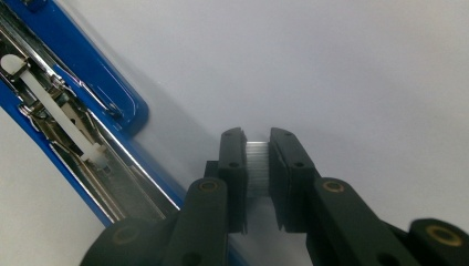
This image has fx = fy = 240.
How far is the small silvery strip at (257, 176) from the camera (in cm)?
9.8
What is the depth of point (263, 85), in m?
0.124
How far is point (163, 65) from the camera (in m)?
0.129
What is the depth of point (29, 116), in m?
0.093
